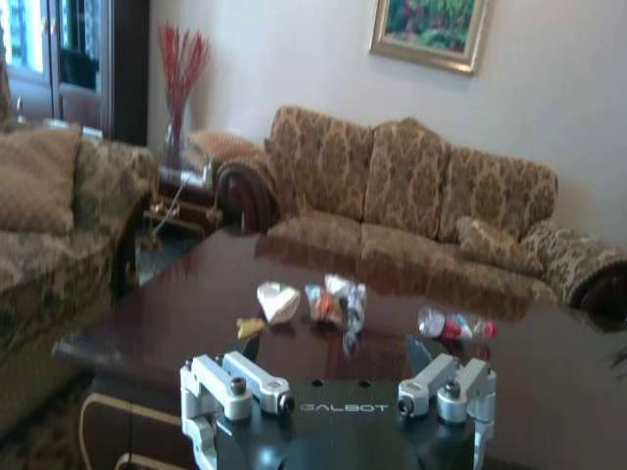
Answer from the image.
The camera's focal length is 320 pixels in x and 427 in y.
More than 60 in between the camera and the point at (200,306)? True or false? false
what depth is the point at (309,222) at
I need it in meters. 1.808 m
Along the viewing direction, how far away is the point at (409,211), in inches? 85.1 in
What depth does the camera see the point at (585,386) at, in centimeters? 77.0 cm
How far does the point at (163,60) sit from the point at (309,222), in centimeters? 150.3 cm
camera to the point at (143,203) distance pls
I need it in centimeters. 126.0 cm
